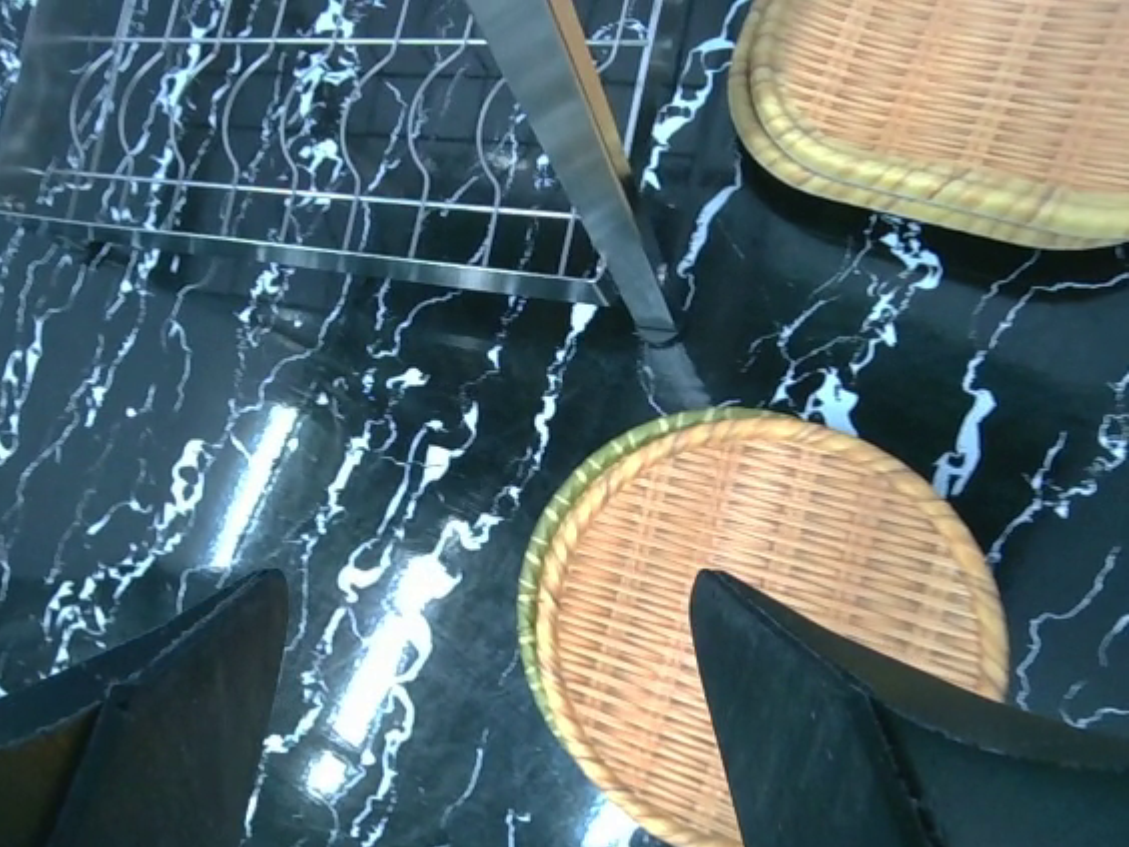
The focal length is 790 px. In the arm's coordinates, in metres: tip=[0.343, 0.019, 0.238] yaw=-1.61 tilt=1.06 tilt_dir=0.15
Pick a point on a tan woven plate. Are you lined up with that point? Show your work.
Tan woven plate: pixel (975, 109)
Going straight down, the gripper lands at: (647, 600)
Offset right in the picture ≈ 0.143 m
Offset up in the picture ≈ 0.194 m
Picture right, in the arm's axes = (cos(yaw), sin(yaw)) = (cos(-1.61), sin(-1.61)) = (-0.039, -0.999)
Picture up, in the arm's axes = (-sin(yaw), cos(yaw)) = (0.999, -0.039)
Move = offset right * picture right + offset up * picture up = 0.143 * (-0.039, -0.999) + 0.194 * (0.999, -0.039) = (0.188, -0.150) m
Target = tip + move = (0.343, 0.019) + (0.188, -0.150) = (0.531, -0.131) m
Length of the move = sqrt(0.188^2 + (-0.150)^2) = 0.241 m
Lined up (within 0.02 m)? 0.241 >= 0.02, so no
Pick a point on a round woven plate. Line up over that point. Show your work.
Round woven plate: pixel (783, 503)
Going straight down, the gripper lands at: (647, 600)
Offset right in the picture ≈ 0.060 m
Offset up in the picture ≈ 0.039 m
Picture right, in the arm's axes = (cos(yaw), sin(yaw)) = (cos(-1.61), sin(-1.61)) = (-0.039, -0.999)
Picture up, in the arm's axes = (-sin(yaw), cos(yaw)) = (0.999, -0.039)
Move = offset right * picture right + offset up * picture up = 0.060 * (-0.039, -0.999) + 0.039 * (0.999, -0.039) = (0.037, -0.061) m
Target = tip + move = (0.343, 0.019) + (0.037, -0.061) = (0.380, -0.042) m
Length of the move = sqrt(0.037^2 + (-0.061)^2) = 0.071 m
Already lined up (within 0.02 m)? 0.071 >= 0.02, so no
